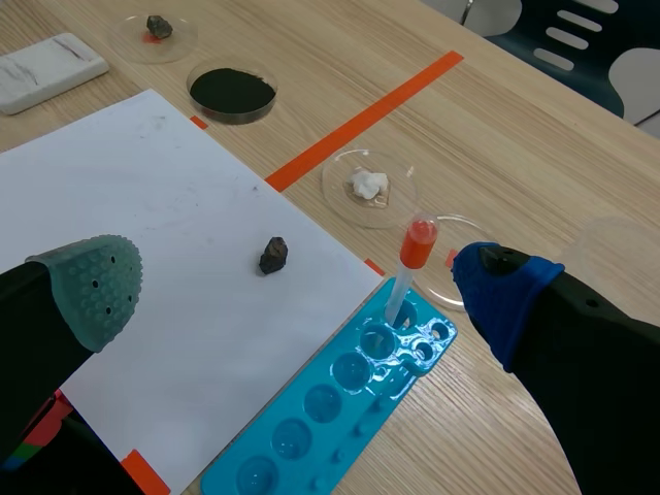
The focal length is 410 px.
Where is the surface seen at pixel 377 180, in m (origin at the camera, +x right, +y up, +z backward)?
(0.037, 0.057, -0.361)

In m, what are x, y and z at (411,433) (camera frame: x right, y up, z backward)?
(0.050, -0.126, -0.269)

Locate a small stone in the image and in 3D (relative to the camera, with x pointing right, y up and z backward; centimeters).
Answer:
(273,256), at (-4.7, -0.8, -30.3)

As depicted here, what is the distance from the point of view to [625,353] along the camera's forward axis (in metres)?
0.066

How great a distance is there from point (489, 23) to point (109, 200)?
103.4cm

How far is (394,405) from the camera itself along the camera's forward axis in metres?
0.264

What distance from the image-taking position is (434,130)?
428 mm

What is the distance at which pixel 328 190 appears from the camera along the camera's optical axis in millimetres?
366

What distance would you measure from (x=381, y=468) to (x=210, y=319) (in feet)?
0.500

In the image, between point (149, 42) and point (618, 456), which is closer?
point (618, 456)

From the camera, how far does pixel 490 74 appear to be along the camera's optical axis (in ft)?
1.630

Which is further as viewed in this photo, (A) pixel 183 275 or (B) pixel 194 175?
(B) pixel 194 175

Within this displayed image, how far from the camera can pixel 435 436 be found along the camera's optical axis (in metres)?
0.270

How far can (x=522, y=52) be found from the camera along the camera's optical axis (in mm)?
905

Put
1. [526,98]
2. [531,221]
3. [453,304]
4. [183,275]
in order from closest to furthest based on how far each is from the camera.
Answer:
1. [183,275]
2. [453,304]
3. [531,221]
4. [526,98]

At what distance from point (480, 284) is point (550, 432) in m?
0.242

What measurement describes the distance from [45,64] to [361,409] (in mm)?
417

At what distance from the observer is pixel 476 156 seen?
418 millimetres
